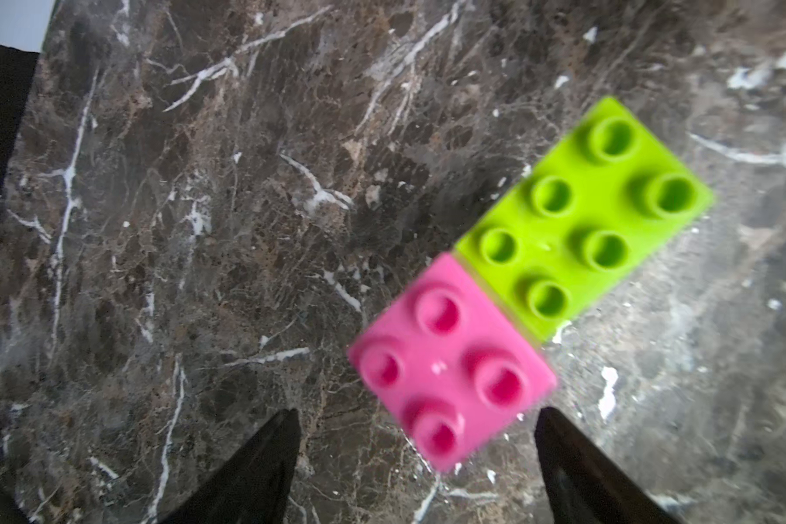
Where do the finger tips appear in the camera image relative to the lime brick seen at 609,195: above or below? Below.
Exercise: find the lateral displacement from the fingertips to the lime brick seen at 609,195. Right 4.4 centimeters.
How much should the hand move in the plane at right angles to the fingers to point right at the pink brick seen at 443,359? Right 0.6 centimeters / up 4.6 centimeters.
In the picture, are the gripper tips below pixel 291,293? Yes.
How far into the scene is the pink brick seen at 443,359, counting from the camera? Approx. 5.6 centimeters.
